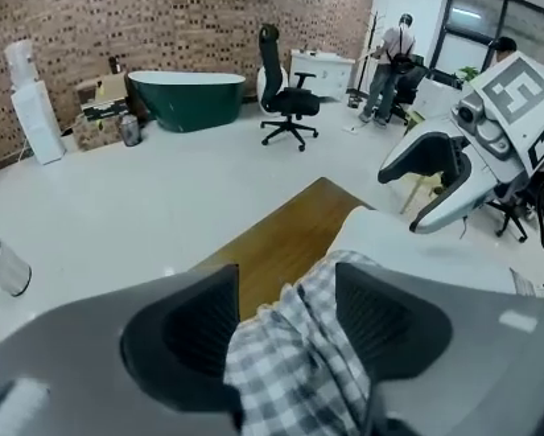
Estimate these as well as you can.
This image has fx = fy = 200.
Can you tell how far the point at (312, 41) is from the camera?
about 2.51m
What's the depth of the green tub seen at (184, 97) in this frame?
about 1.68m
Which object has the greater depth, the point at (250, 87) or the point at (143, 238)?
the point at (250, 87)
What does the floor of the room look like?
Pale, smooth and shiny
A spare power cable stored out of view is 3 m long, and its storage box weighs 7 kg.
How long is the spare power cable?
3 m
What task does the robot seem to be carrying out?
Handling or folding cloth
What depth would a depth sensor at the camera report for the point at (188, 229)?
about 1.26m
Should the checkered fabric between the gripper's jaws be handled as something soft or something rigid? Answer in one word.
Soft
